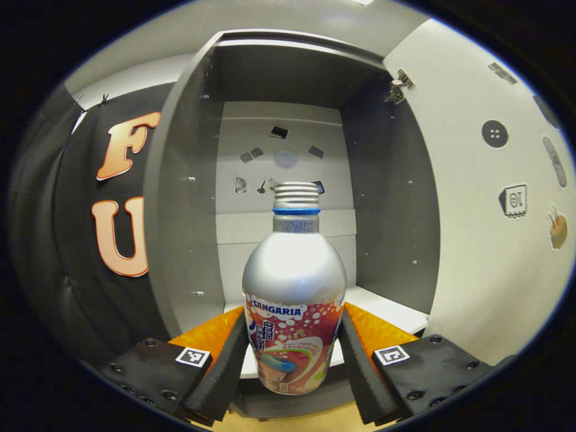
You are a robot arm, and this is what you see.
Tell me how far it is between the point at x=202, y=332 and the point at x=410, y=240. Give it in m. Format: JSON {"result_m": 0.351}
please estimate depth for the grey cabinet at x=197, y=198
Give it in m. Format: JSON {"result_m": 0.270}
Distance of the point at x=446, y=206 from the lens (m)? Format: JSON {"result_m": 0.216}
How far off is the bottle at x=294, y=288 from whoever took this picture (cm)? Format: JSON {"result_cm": 8.6}
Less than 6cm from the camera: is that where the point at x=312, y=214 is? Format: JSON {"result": false}
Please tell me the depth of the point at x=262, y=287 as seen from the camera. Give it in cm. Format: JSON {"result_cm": 9.1}
